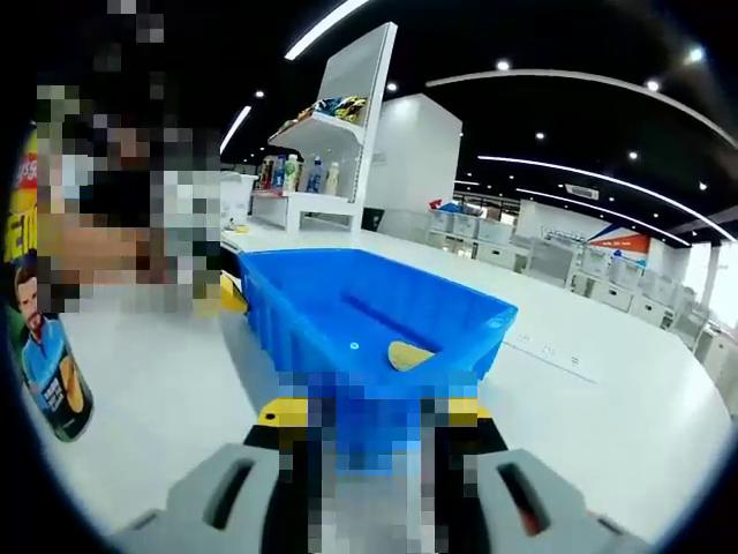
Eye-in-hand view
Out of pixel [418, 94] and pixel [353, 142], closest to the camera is pixel [353, 142].
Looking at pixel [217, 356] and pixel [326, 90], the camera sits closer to pixel [217, 356].
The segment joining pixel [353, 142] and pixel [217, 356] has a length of 114.7 centimetres.
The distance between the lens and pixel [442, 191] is 310.0 centimetres.
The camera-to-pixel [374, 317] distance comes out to 28.5 centimetres.
